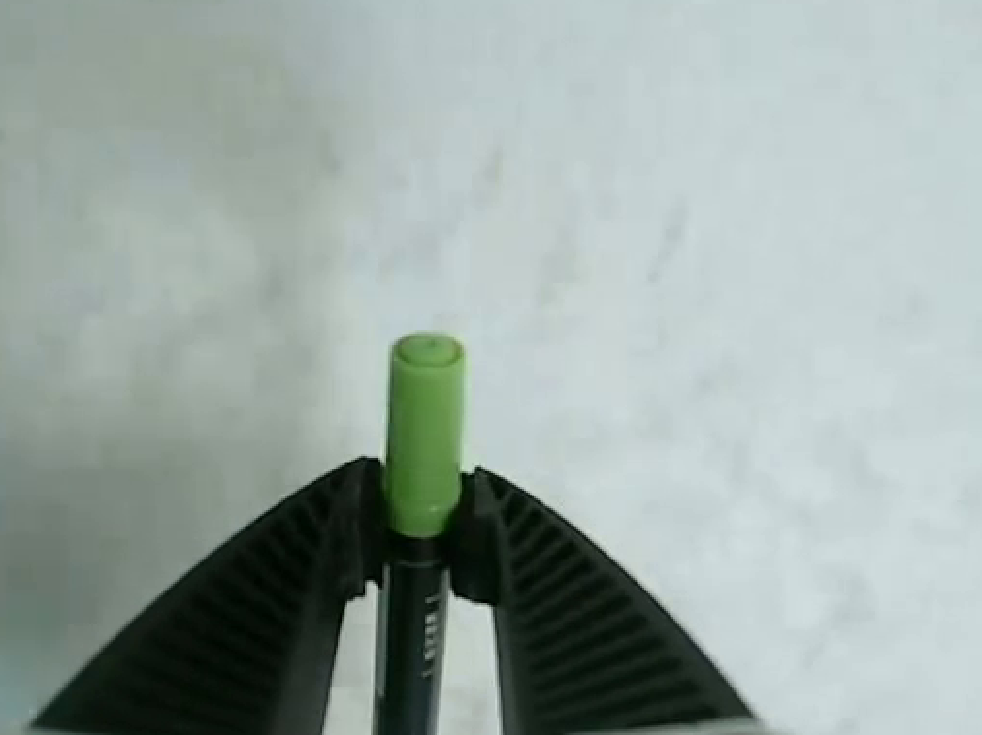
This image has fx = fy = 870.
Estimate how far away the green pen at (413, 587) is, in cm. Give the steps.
Real span: about 1.0 cm
Opposite edges: (383, 586), (447, 589)
Span in pixels = sqrt((447 - 383)^2 + (589 - 586)^2) = 64 px
Distance from the camera = focal length * real span / span in pixels = 870 * 1.0 / 64 = 13.6 cm
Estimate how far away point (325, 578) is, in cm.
11.5
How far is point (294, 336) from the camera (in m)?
0.212
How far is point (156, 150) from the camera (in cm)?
20.0
